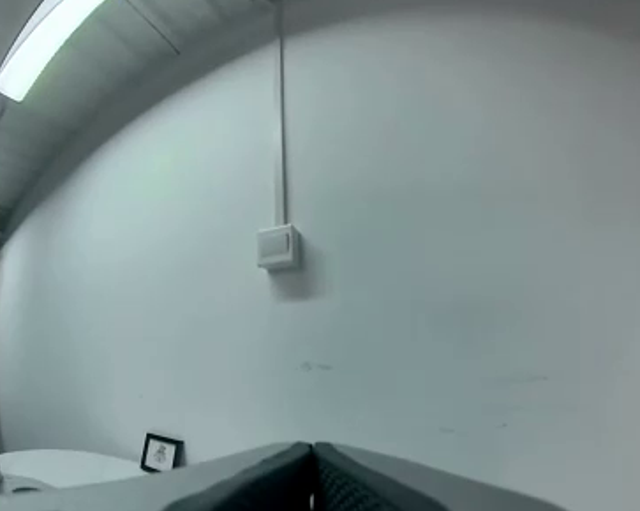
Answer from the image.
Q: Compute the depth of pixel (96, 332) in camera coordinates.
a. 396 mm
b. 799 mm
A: b.
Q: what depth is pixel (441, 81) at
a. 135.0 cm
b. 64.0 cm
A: b.
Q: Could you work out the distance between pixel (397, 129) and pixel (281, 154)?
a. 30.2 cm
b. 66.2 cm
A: a.
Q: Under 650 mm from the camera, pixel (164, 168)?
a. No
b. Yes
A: a.
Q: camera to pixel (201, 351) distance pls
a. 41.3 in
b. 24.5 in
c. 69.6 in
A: b.
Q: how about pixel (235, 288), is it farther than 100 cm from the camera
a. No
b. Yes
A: a.
